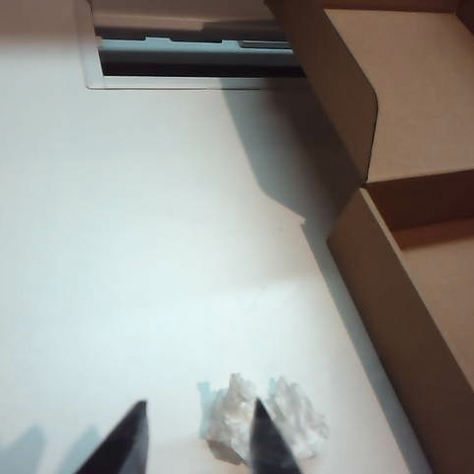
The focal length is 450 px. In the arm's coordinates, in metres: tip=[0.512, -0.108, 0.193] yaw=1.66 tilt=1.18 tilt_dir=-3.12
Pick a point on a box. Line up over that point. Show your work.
Box: pixel (440, 247)
Going straight down, the gripper lands: below the image
Gap right in the image ~ 0.182 m
Gap up in the image ~ 0.178 m
Image right, in the arm's axes = (cos(yaw), sin(yaw)) = (cos(1.66), sin(1.66)) = (-0.089, 0.996)
Image up, in the arm's axes = (-sin(yaw), cos(yaw)) = (-0.996, -0.089)
Move = gap right * image right + gap up * image up = 0.182 * (-0.089, 0.996) + 0.178 * (-0.996, -0.089) = (-0.193, 0.165) m
New position = tip + move = (0.512, -0.108) + (-0.193, 0.165) = (0.319, 0.057) m
Distance to move = sqrt((-0.193)**2 + 0.165**2) = 0.254 m
Lined up before moving (within 0.02 m)? 0.254 >= 0.02, so no
